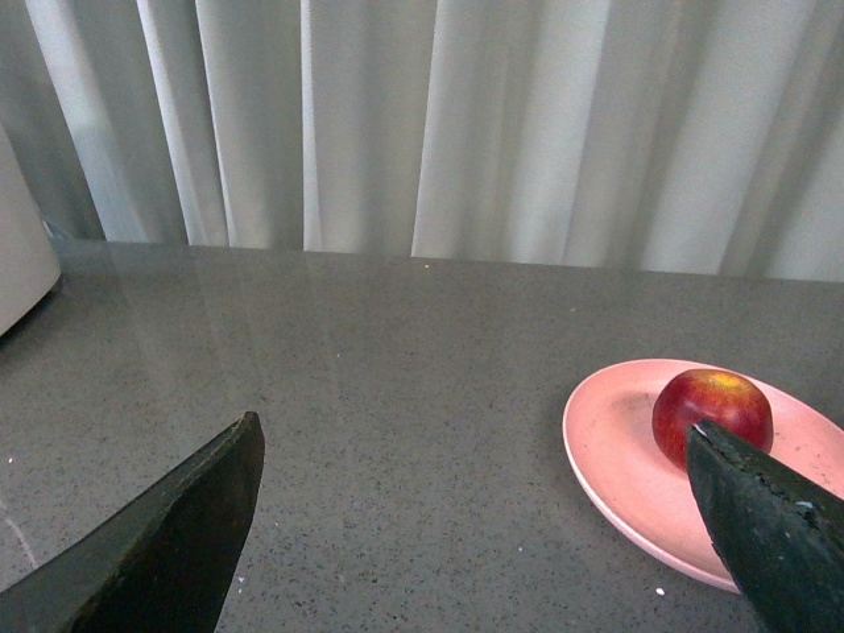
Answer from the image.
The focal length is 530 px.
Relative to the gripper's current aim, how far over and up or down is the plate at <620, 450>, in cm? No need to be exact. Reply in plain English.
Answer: To face the plate at <620, 450> head-on, the hand should translate 15 cm right and 23 cm down.
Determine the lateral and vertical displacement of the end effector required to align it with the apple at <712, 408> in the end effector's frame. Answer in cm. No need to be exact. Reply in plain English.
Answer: The alignment correction needed for the apple at <712, 408> in the gripper frame is 20 cm right and 16 cm down.
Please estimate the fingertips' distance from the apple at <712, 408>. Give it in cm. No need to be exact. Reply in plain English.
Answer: The separation between the fingertips and the apple at <712, 408> measures 33 cm.
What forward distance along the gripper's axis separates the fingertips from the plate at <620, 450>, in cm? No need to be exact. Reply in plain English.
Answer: The fingertips would come level with the plate at <620, 450> after a forward move of 23 cm.
